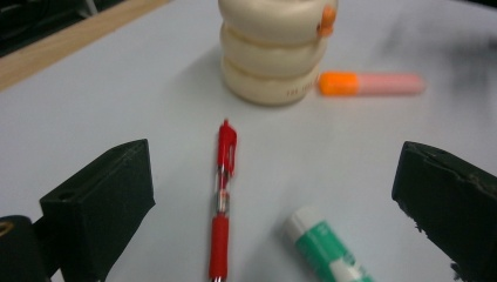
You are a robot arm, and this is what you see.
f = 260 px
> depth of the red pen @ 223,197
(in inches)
7.3 in
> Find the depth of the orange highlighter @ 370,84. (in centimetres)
27.0 cm
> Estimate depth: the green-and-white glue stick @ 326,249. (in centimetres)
14.9 cm
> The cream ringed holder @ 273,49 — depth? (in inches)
8.3 in
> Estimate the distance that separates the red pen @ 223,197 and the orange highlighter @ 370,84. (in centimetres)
19.9 cm
